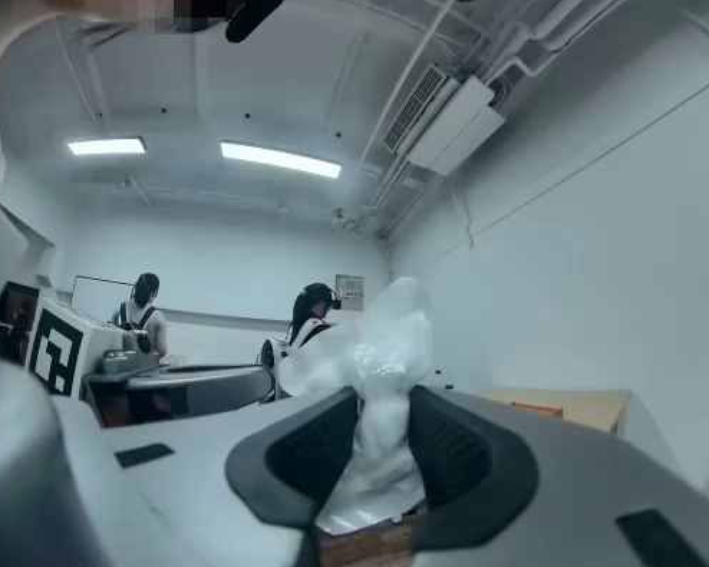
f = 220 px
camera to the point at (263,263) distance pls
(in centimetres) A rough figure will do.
319 cm
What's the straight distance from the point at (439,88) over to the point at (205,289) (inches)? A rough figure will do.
142 in
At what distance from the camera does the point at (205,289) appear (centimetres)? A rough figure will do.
287 cm
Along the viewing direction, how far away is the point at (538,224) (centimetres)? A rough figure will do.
128 cm
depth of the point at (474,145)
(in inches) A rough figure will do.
67 in
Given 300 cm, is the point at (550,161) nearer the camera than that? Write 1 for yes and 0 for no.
1
